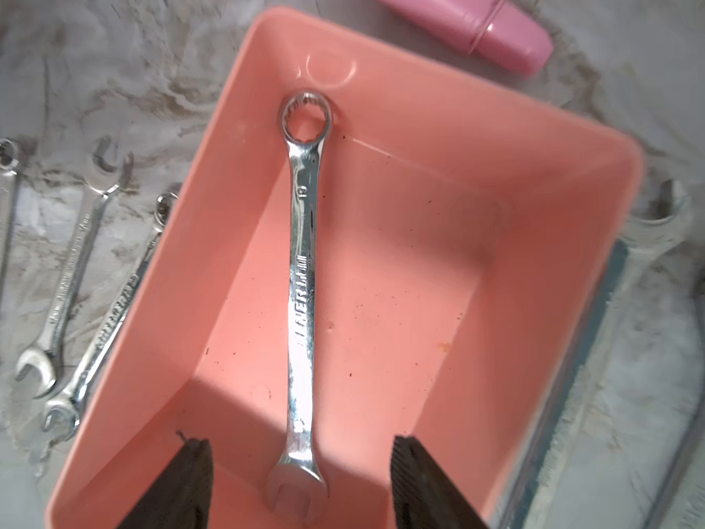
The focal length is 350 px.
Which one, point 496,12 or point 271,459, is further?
point 271,459

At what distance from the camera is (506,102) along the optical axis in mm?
138

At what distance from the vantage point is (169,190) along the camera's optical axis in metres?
0.227

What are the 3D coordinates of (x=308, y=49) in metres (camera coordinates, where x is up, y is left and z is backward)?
(0.088, 0.020, -0.151)

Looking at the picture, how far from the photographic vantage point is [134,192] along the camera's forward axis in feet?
0.744

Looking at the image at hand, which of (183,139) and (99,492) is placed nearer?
(99,492)

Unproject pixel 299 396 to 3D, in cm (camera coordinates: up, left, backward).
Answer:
(-7.1, 3.2, -20.3)

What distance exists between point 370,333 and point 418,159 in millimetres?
99

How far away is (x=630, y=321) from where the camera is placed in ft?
0.721

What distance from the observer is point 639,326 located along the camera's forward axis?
220 millimetres

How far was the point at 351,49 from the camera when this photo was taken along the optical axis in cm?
14.4

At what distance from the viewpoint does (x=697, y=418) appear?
0.218m

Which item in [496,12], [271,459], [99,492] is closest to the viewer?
[99,492]

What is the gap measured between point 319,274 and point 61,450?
214mm

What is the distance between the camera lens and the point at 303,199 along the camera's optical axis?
0.609 feet

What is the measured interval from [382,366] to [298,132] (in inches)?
5.29

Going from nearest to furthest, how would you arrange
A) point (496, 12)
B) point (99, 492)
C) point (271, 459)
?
point (99, 492), point (496, 12), point (271, 459)

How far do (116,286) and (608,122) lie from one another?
1.051 ft

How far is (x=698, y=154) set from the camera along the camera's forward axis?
22.1 cm

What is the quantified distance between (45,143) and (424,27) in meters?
0.271

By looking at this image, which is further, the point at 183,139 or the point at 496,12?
the point at 183,139

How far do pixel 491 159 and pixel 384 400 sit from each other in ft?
0.446

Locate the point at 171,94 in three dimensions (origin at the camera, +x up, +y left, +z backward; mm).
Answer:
(110, 127, -228)
